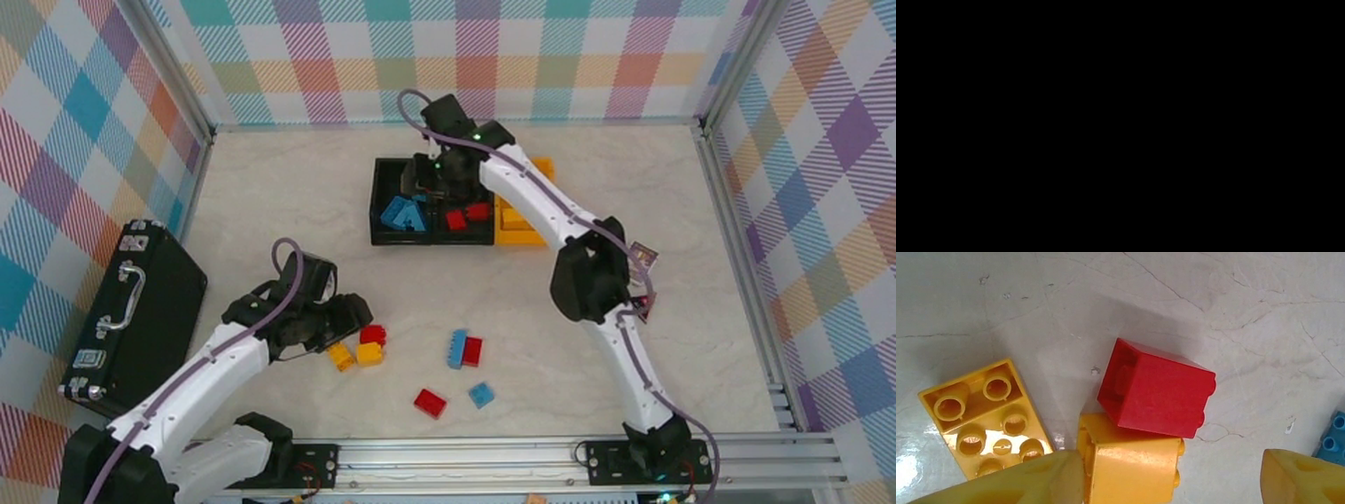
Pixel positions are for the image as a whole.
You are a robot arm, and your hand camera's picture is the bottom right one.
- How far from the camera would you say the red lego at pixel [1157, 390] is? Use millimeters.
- About 143 millimeters.
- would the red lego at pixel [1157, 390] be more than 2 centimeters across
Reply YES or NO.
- YES.
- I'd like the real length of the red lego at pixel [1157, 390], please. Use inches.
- About 1.9 inches.
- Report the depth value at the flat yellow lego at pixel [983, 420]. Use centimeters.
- About 12.8 centimeters.
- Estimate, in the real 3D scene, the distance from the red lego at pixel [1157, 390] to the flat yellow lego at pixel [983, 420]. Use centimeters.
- About 6.6 centimeters.
